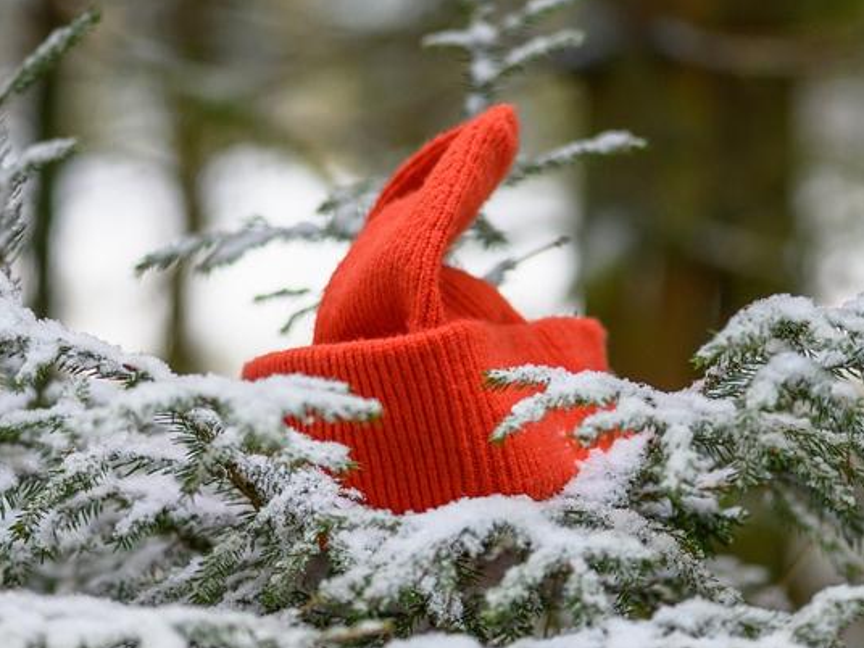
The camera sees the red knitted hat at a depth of 97.8 cm.
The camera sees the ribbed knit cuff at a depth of 98.0 cm.
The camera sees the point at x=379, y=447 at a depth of 99.9 cm.
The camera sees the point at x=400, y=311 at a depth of 101.7 cm.
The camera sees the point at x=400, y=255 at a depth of 100.7 cm.
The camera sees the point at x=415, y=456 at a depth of 99.6 cm.
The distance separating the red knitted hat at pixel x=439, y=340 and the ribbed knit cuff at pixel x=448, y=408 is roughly 3.8 cm.
